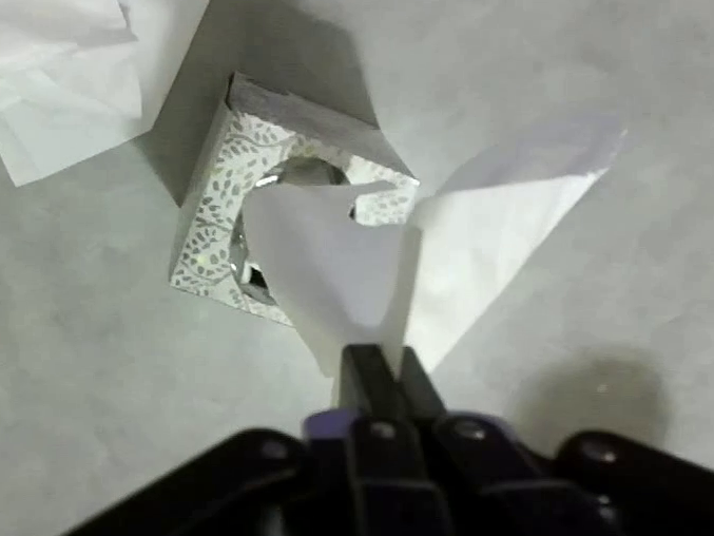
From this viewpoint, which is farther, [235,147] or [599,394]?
[599,394]

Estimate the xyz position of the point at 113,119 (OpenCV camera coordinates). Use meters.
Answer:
(-0.171, -0.105, 0.532)

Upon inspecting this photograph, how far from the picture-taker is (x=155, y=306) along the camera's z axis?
597mm

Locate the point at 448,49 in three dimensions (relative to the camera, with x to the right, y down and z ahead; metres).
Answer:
(0.060, -0.147, 0.546)

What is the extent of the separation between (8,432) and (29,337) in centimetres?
9.7

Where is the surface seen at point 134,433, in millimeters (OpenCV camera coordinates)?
(-190, 142, 639)

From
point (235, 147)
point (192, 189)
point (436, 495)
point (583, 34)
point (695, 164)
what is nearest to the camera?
point (436, 495)

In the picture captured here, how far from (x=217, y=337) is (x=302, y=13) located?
0.829 feet

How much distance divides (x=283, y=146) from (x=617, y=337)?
1.164 feet

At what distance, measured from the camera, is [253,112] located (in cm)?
43.5

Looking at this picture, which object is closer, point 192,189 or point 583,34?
point 192,189

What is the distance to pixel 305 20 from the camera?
52.7 cm

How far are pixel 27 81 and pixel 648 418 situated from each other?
0.555m

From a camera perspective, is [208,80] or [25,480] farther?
[25,480]

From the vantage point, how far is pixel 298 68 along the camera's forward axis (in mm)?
539

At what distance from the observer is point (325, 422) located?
5.79 inches

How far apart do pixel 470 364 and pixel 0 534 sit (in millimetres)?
451

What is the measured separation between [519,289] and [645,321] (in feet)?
0.352

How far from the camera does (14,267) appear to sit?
0.569 m

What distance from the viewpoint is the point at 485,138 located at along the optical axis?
22.59 inches

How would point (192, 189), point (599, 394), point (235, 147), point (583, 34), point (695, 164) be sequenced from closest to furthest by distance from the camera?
point (235, 147)
point (192, 189)
point (583, 34)
point (695, 164)
point (599, 394)

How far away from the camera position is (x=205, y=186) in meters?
0.431

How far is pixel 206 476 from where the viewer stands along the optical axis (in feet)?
0.359
